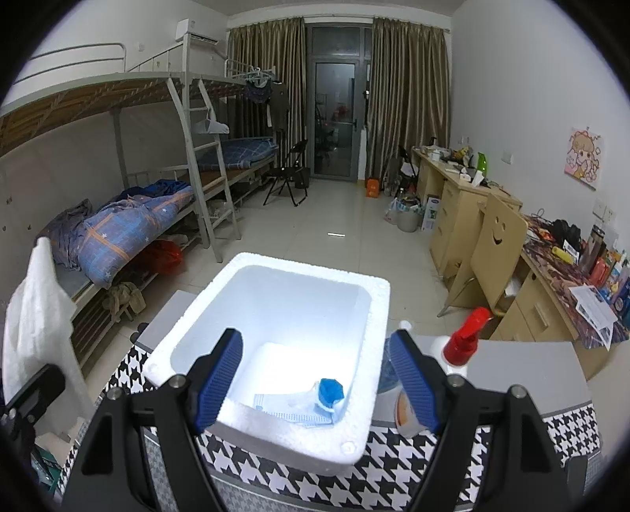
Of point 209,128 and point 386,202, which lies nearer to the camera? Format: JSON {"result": "point 209,128"}
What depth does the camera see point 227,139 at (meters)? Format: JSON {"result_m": 3.3}
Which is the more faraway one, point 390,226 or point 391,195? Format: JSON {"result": "point 391,195"}
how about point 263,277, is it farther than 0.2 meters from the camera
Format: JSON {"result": true}
